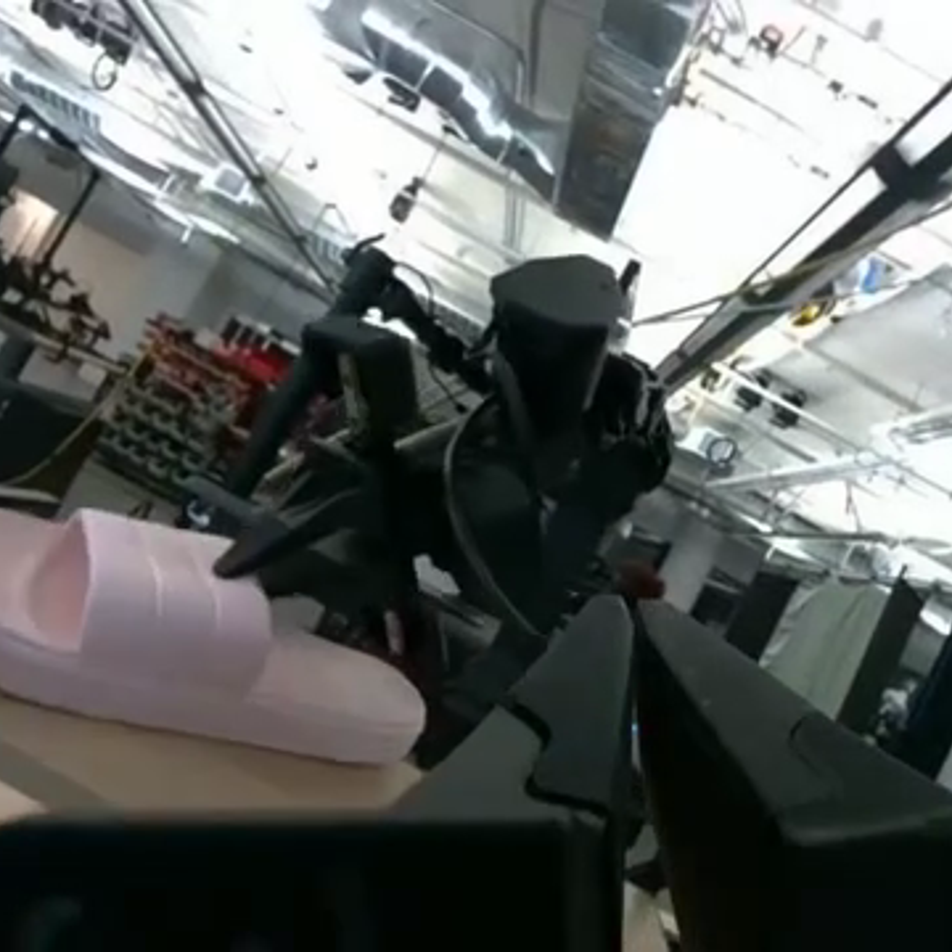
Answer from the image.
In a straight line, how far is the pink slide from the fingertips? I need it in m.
About 0.29 metres.
